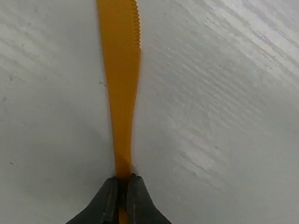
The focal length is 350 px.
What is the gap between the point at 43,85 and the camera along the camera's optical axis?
126mm

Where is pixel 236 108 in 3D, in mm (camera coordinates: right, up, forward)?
(34, 1, 137)

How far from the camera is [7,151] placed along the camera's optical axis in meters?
0.137

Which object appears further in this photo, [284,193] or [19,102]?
[284,193]

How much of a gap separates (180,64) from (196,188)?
58 millimetres

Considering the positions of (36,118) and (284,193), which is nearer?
(36,118)

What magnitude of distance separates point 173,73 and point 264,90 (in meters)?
0.036

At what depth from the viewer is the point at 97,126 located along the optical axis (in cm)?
13.5

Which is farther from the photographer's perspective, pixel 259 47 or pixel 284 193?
pixel 284 193

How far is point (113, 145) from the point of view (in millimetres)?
137

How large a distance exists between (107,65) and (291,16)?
66 mm

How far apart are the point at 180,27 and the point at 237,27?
0.065ft

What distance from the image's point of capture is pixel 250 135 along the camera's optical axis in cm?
14.2

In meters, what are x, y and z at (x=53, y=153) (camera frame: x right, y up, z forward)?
(-0.039, -0.017, 0.139)

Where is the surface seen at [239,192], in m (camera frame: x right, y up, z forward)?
(0.040, -0.036, 0.155)

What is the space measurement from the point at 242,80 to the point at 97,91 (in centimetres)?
5.4

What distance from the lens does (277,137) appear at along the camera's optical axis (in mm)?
144

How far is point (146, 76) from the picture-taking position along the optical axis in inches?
5.03

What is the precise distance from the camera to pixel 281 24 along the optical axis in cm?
12.4

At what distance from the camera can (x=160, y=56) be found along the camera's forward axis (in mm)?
125

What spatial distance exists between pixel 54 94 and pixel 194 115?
2.11 inches
